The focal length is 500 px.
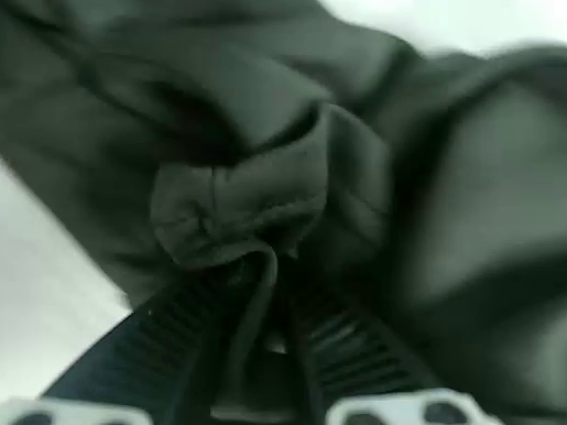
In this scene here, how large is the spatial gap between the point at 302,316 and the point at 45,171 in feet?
0.241

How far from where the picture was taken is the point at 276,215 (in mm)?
124

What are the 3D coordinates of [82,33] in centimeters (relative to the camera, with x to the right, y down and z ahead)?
(-4.7, -4.2, 11.5)

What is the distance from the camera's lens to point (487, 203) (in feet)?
0.409

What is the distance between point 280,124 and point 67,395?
0.233 feet

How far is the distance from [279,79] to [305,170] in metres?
0.022

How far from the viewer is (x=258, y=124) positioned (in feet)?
0.385

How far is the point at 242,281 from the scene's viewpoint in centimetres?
12.3

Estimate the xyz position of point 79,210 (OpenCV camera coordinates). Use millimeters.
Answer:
(-52, 0, 128)

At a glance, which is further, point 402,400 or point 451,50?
point 451,50

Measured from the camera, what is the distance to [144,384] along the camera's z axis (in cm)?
8.6

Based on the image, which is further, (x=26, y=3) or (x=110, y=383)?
(x=26, y=3)

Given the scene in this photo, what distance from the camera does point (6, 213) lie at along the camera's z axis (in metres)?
0.129

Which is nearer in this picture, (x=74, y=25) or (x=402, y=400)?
(x=402, y=400)

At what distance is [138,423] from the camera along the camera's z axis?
0.242 feet

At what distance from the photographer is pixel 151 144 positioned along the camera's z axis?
0.124 meters

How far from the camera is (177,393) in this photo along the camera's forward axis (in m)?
0.085

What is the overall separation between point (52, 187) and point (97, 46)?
1.47 inches

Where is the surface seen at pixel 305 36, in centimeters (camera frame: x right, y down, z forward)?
(0.5, -4.2, 11.8)

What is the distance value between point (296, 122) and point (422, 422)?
0.070 meters
